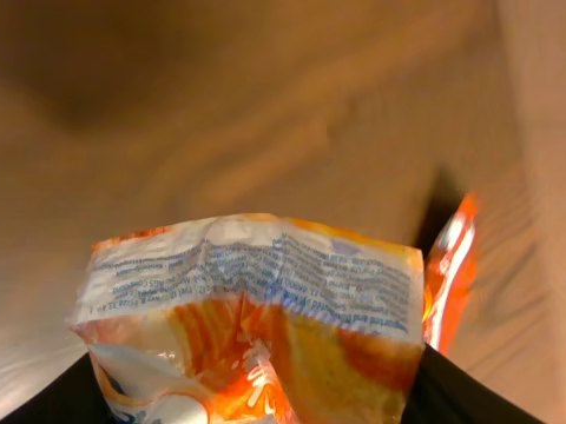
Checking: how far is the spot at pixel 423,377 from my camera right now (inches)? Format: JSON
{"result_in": 2.6}

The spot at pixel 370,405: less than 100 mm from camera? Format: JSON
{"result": true}

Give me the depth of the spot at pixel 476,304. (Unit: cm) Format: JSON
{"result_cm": 34.1}

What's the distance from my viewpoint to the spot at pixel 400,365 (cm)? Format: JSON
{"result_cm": 6.3}

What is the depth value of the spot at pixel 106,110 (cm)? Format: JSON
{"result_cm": 16.9}

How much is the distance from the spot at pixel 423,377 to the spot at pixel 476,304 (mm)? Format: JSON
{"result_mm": 313}

